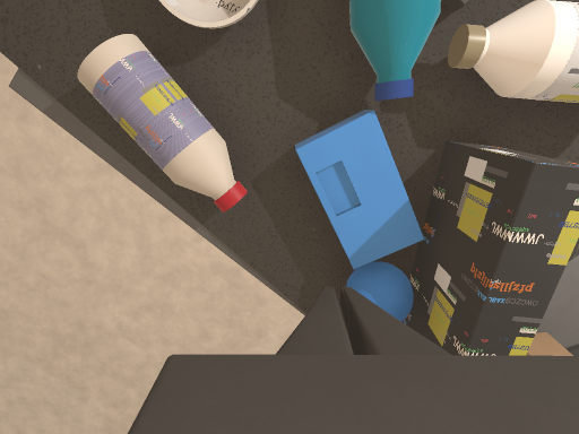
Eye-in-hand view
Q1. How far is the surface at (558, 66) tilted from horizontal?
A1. Around 23°.

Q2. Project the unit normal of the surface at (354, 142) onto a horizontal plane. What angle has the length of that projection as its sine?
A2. Around 0°.

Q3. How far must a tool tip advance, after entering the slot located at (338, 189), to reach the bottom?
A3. Around 6 mm.

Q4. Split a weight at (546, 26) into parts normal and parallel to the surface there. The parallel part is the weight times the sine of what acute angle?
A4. Around 39°.

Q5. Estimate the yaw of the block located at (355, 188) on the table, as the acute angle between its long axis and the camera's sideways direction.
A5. Around 63°.

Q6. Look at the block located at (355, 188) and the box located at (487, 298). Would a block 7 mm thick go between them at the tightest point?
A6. Yes.

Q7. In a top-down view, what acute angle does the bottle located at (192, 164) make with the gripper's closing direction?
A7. Around 52°.

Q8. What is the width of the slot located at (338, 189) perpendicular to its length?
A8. Around 25 mm.

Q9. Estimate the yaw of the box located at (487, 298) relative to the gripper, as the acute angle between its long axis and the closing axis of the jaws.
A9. Around 84°.

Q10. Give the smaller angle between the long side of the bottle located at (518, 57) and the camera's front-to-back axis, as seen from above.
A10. Around 86°.

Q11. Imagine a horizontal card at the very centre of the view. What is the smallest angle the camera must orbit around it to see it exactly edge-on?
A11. Around 70°.

